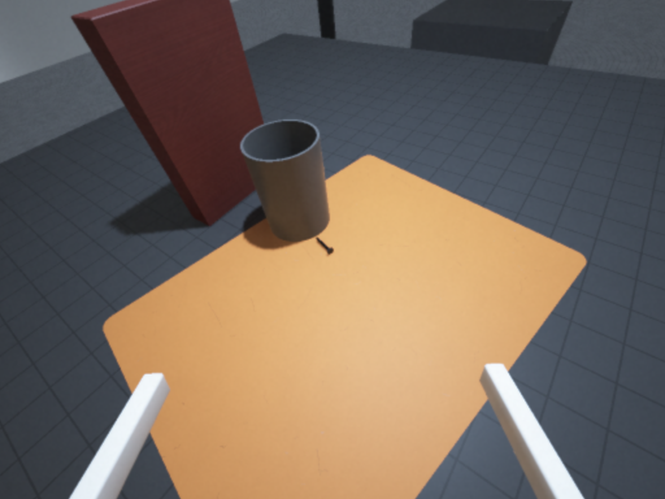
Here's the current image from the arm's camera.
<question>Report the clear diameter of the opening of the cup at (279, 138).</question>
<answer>63 millimetres</answer>
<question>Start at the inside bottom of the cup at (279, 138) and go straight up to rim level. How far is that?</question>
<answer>89 millimetres</answer>
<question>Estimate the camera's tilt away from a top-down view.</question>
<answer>42°</answer>
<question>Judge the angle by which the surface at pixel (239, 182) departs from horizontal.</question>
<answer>90°</answer>
